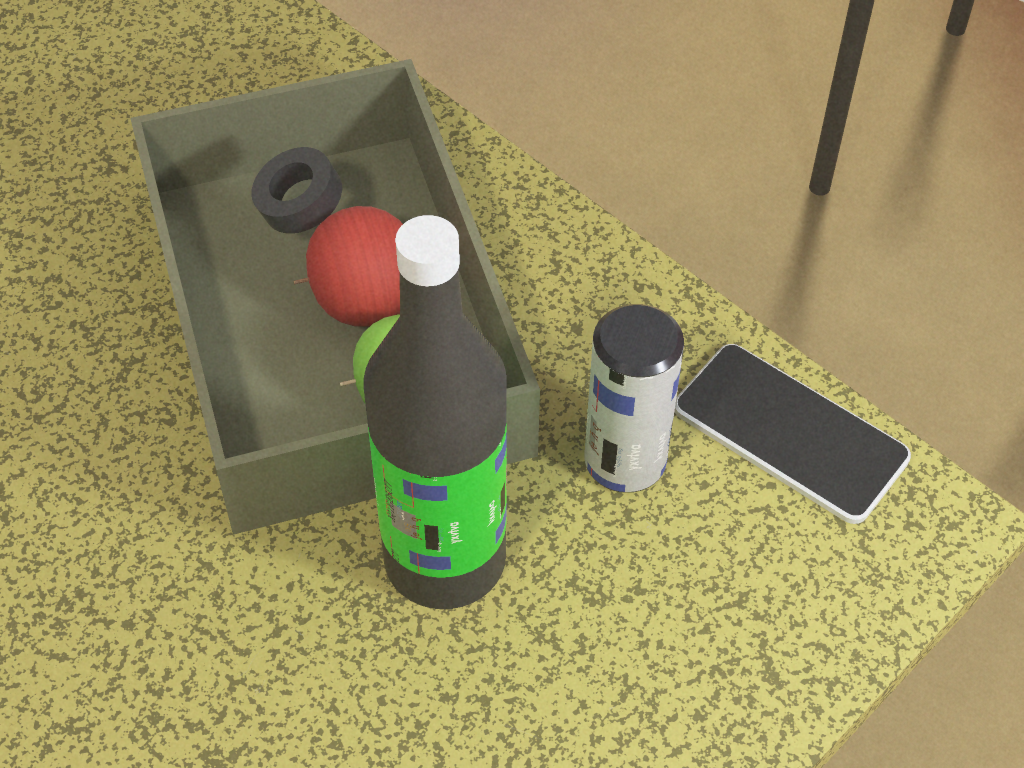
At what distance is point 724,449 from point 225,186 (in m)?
0.41

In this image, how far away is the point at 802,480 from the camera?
1067 millimetres

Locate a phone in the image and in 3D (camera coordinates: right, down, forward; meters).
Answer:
[793, 433], at (0.182, 0.032, 1.087)

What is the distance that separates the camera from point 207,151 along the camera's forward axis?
3.918ft

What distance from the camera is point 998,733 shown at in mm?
1779

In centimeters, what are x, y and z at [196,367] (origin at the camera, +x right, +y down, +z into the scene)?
(-19.4, -1.0, 103.3)

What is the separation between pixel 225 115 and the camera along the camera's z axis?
46.15 inches

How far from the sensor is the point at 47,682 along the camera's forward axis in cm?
99.2

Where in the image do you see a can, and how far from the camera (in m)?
(632, 396), 0.980 m

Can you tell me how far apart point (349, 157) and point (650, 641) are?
1.445 ft

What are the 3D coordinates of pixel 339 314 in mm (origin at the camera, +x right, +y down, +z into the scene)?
(-113, -46, 1104)

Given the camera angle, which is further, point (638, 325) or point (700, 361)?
point (700, 361)

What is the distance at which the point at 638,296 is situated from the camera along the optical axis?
116.3cm

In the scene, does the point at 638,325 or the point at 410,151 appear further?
the point at 410,151

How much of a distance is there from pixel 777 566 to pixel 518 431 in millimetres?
181

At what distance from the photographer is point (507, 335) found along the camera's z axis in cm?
105.2

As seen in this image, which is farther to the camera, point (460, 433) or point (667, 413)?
point (667, 413)

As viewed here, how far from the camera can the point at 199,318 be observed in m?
1.15

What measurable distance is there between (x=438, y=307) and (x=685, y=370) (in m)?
0.34
